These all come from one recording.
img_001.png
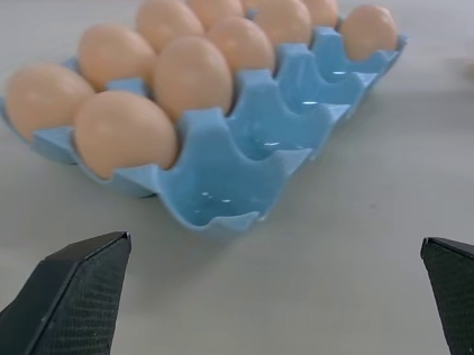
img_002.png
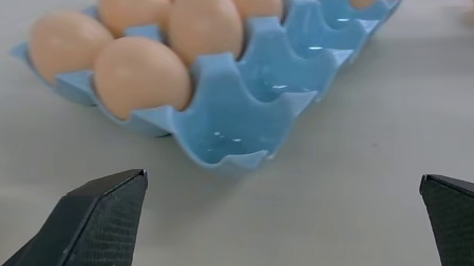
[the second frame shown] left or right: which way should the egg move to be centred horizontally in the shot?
right
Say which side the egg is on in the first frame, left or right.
left
